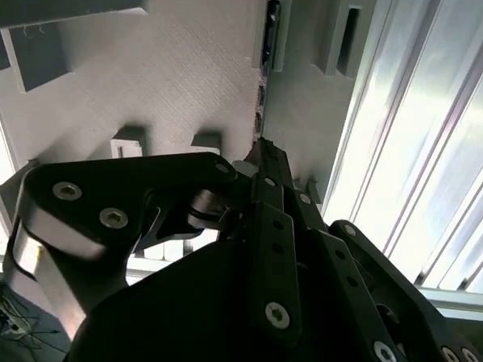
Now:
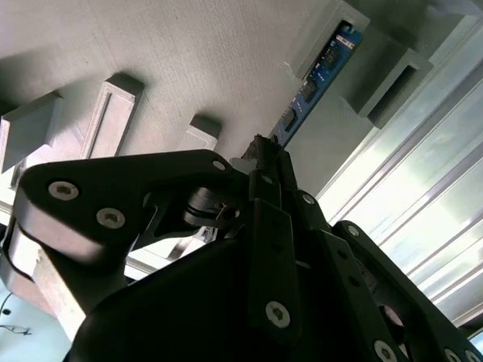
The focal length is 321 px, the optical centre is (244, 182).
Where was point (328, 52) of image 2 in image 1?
[271, 33]
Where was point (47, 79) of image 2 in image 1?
[74, 155]
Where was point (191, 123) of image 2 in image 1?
[192, 144]
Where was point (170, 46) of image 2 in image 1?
[149, 88]
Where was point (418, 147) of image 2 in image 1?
[414, 76]
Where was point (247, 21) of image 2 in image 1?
[199, 38]
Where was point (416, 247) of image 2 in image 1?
[465, 174]
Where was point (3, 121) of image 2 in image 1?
hidden
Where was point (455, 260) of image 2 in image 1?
out of view
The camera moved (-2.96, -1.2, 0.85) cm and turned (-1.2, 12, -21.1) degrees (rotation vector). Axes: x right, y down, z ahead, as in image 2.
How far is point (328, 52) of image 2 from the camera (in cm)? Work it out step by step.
Match in image 1: (271, 33)
Lens distortion: small
Corrected for the turn = (271, 33) rotated by (1.2, -12, 21.1) degrees = (258, 34)
Disparity in x = 258 − 328 = -70 px
Pixels from centre = 258 − 244 = 14 px
Depth = (focal length × move right − pixels from centre × move ahead) ÷ disparity = (321 × (-2.96) − 14 × 0.85) ÷ (-70) = (-950.16 − 11.9) ÷ (-70) = -962.06 ÷ (-70) = 13.7 cm
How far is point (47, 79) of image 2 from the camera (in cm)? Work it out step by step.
Match in image 1: (74, 155)
Lens distortion: small
Corrected for the turn = (74, 155) rotated by (1.2, -12, 21.1) degrees = (3, 62)
Disparity in x = 3 − 47 = -44 px
Pixels from centre = 3 − 244 = -241 px
Depth = (focal length × move right − pixels from centre × move ahead) ÷ disparity = (321 × (-2.96) − (-241) × 0.85) ÷ (-44) = (-950.16 − (-204.85)) ÷ (-44) = -745.31 ÷ (-44) = 16.9 cm
